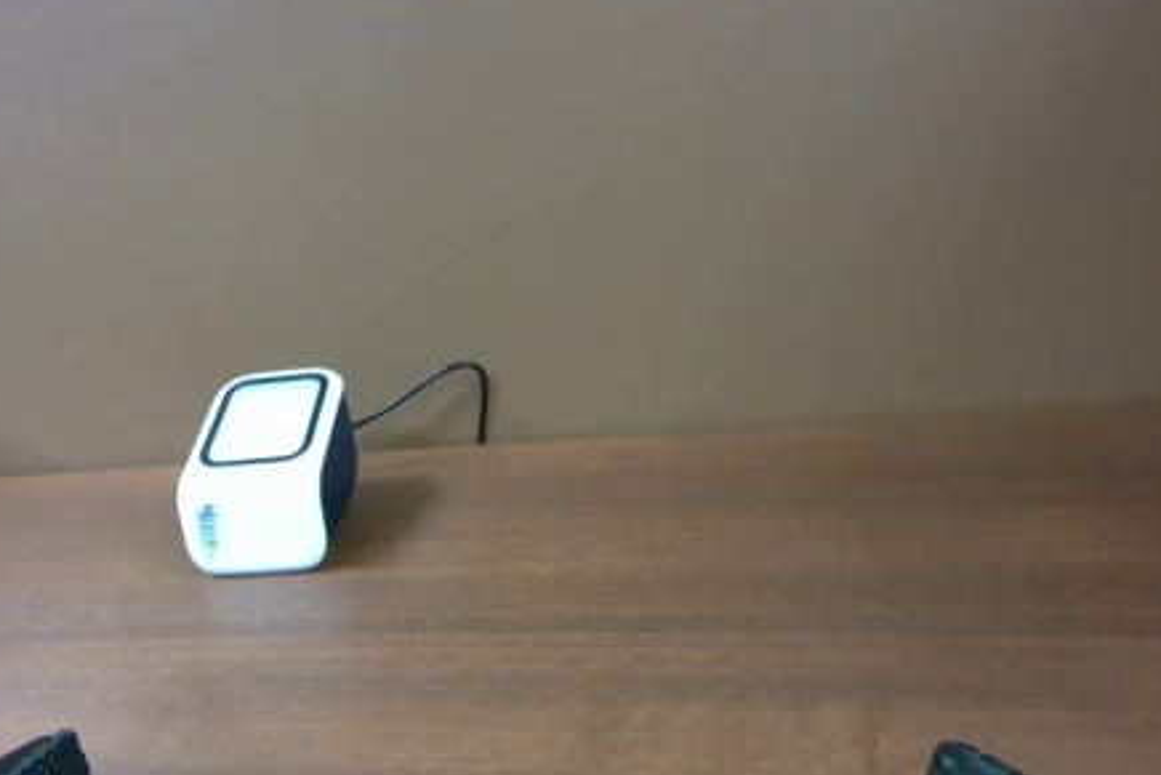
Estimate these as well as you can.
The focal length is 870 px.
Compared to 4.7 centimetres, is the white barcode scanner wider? yep
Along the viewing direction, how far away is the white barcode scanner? 50.4 centimetres
